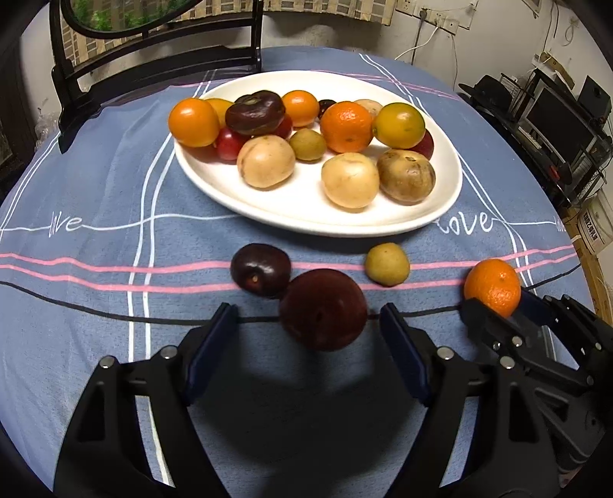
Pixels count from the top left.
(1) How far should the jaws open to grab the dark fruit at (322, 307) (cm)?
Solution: 3.8 cm
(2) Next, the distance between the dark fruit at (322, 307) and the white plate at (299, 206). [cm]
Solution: 8.1 cm
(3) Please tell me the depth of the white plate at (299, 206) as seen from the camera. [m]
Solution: 0.157 m
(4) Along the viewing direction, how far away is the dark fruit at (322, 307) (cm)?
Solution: 9.5 cm
